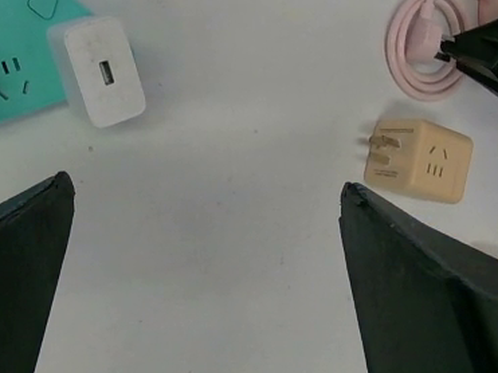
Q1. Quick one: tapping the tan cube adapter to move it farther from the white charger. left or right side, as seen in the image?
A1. left

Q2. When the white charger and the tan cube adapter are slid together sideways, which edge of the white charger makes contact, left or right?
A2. right

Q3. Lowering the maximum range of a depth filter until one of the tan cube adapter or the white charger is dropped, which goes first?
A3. the tan cube adapter

